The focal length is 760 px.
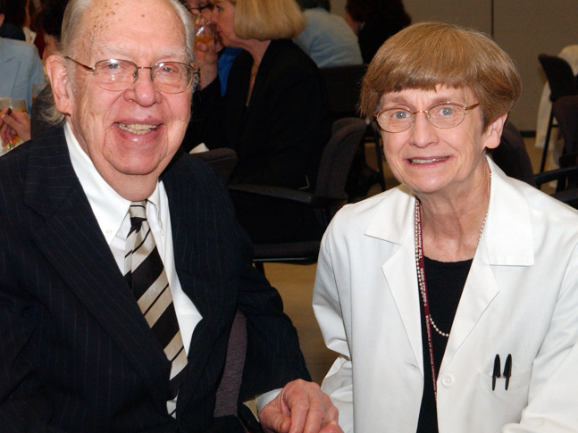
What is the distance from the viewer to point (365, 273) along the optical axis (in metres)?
1.71

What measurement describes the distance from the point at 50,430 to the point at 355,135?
2093mm

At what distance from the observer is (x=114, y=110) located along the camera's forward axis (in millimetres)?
1453

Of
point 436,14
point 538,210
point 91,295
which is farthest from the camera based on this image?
point 436,14

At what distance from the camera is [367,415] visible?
165cm

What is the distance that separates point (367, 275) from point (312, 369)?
1.71 m

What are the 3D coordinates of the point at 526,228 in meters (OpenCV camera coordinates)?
(0.48, 0.02, 1.54)

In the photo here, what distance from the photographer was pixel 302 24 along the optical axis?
369cm

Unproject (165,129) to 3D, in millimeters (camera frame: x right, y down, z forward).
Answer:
(-245, -174, 1504)

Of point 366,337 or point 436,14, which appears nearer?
point 366,337

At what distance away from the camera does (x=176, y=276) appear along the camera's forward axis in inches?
61.9

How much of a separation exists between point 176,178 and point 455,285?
649 millimetres

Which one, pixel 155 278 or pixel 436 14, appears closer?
pixel 155 278

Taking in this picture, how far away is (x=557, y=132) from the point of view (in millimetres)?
7099

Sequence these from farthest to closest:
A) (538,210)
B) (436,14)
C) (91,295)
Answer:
(436,14) > (538,210) > (91,295)

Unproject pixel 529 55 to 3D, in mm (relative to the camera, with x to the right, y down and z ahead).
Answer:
(2920, -1955, 9297)

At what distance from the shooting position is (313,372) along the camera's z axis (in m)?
3.28

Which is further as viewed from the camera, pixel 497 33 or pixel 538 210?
pixel 497 33

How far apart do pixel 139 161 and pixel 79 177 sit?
4.8 inches

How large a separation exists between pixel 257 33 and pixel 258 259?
1.11 meters

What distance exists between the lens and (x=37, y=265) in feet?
4.24

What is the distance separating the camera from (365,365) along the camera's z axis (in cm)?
166

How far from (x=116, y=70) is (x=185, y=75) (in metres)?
0.15
